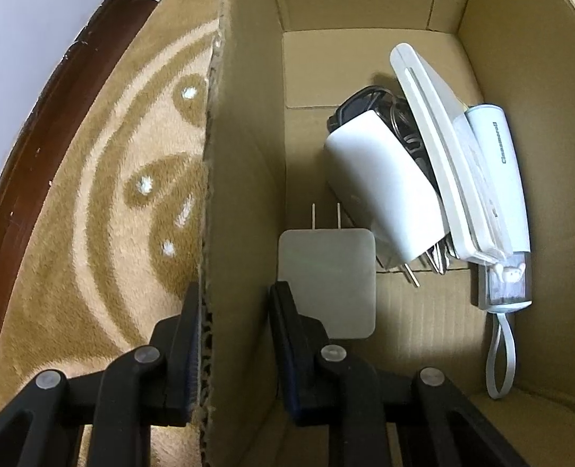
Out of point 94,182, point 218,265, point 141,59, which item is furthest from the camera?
point 141,59

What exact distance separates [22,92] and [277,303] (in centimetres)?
101.3

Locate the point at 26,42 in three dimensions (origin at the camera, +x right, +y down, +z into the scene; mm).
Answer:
(-716, -534, 580)

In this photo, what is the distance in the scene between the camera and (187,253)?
0.192 metres

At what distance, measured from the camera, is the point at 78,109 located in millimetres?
823

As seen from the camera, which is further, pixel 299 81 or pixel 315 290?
pixel 299 81

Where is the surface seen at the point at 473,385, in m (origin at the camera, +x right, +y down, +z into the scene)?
(0.104, 0.082, 0.143)

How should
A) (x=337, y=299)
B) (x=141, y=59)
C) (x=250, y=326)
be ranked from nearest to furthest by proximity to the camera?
(x=250, y=326) → (x=337, y=299) → (x=141, y=59)

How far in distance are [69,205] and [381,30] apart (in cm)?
26.9

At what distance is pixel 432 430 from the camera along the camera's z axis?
0.056 metres

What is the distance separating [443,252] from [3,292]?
1.105 metres

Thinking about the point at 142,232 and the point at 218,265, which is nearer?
the point at 218,265

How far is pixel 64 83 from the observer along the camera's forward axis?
76.3cm

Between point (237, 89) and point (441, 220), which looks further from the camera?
point (441, 220)

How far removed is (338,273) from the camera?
143 millimetres

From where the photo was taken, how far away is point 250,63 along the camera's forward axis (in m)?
0.107

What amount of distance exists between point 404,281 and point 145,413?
135 mm

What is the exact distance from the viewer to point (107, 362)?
18.2cm

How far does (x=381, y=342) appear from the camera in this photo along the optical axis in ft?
0.509

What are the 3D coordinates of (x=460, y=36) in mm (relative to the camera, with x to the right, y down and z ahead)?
(134, -138, 184)

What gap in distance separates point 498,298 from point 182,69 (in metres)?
0.262

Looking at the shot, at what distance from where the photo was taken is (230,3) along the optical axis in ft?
0.275

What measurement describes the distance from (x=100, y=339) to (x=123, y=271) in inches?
2.01
